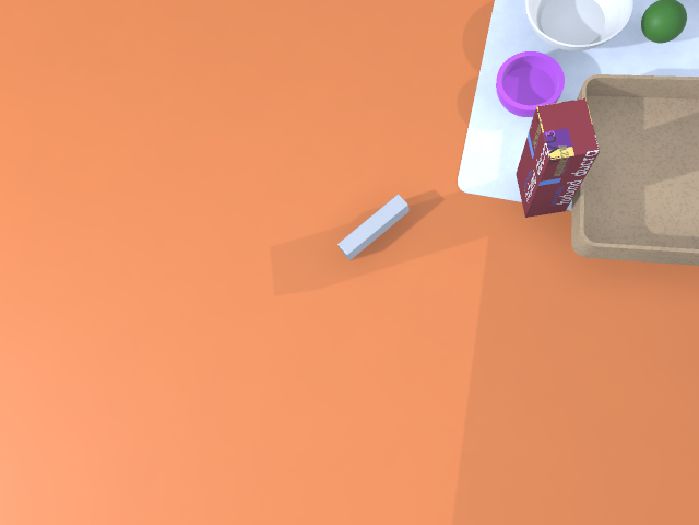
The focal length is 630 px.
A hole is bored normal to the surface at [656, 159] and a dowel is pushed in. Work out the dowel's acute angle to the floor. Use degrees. 90
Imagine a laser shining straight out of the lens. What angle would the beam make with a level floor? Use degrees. 73
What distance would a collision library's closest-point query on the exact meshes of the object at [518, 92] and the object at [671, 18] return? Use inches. 3.5
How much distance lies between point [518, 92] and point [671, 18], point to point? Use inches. 5.9
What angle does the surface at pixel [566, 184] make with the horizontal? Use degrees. 90
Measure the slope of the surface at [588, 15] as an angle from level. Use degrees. 0
